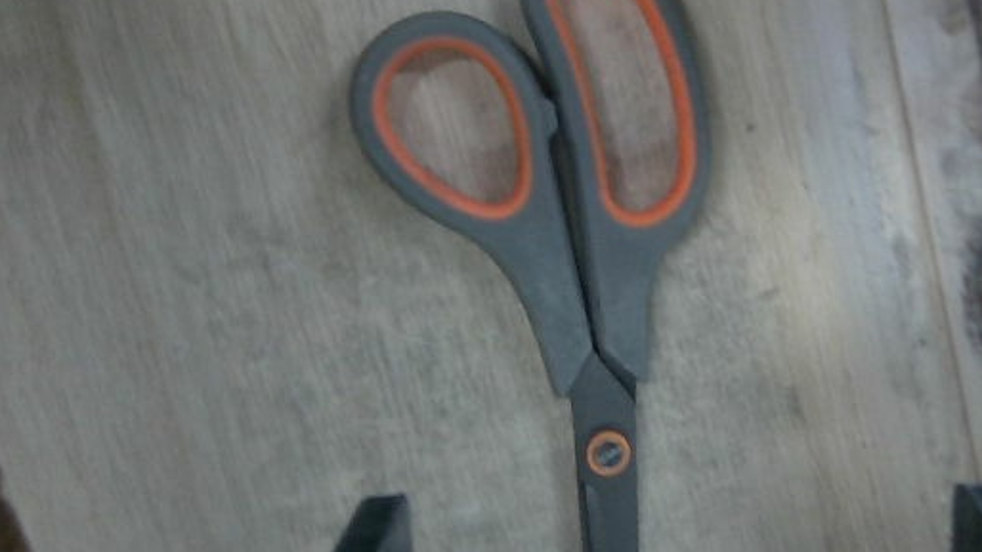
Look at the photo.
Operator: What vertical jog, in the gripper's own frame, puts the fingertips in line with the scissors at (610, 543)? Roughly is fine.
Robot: Down by 3cm.
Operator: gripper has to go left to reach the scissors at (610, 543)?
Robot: Yes.
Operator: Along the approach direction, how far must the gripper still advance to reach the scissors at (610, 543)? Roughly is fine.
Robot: Around 5cm.
